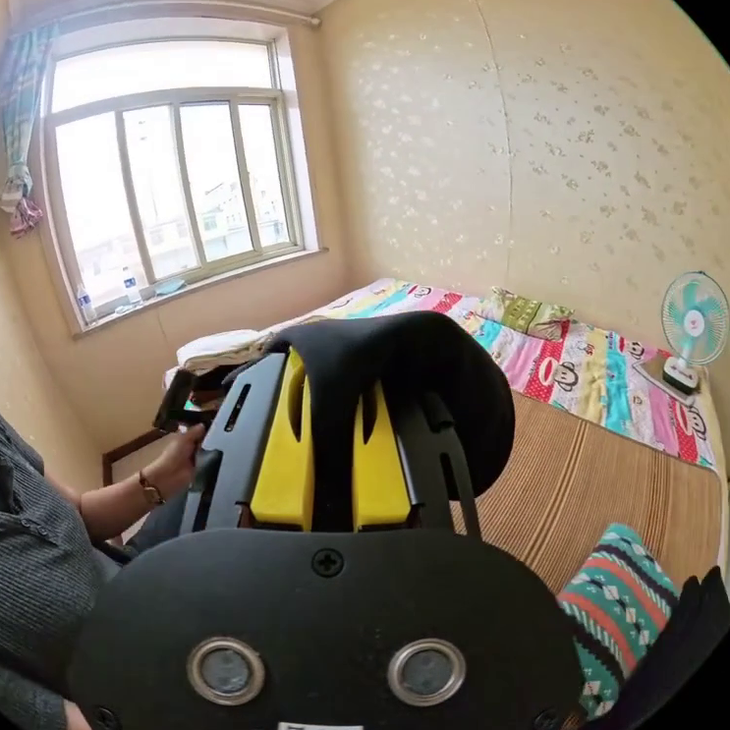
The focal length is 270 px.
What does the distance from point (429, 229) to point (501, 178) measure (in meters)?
0.511

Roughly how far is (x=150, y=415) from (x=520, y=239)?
7.384ft

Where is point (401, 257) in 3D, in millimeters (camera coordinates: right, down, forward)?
(247, -686, 1704)

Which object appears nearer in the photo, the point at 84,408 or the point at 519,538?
the point at 519,538

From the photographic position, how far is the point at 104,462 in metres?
1.123

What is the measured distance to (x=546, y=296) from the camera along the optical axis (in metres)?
1.206

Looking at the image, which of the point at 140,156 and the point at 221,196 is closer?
the point at 140,156

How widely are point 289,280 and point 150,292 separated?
873 mm

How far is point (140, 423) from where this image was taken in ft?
4.210

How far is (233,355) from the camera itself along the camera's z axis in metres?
0.885

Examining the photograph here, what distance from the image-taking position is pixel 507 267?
1.284 meters

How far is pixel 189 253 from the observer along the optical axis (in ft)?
4.524

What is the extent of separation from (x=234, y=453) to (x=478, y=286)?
62.88 inches

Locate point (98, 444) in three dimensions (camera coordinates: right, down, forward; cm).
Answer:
(-155.5, 50.8, 110.6)

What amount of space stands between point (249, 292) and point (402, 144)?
1.281 metres

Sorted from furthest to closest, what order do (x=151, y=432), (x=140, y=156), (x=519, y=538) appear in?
(x=151, y=432)
(x=140, y=156)
(x=519, y=538)

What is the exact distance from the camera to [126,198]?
966mm

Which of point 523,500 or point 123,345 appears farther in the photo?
point 123,345

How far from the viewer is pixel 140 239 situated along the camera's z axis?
1116 mm

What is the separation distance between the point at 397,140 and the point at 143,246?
5.262 ft

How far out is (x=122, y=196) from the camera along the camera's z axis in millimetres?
941

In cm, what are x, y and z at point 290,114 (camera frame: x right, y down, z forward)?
(-45.2, -171.6, 136.3)

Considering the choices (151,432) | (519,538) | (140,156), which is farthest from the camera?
(151,432)
